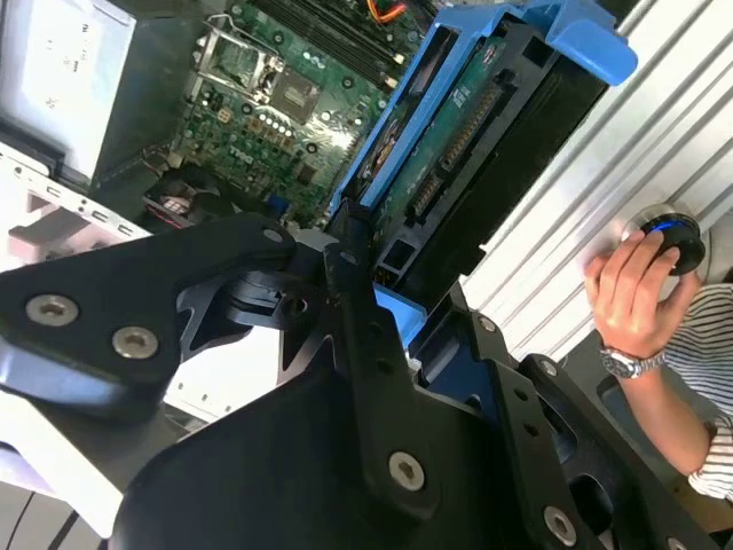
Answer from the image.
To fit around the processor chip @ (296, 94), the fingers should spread 4.1 centimeters.
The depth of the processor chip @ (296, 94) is 44.2 centimeters.
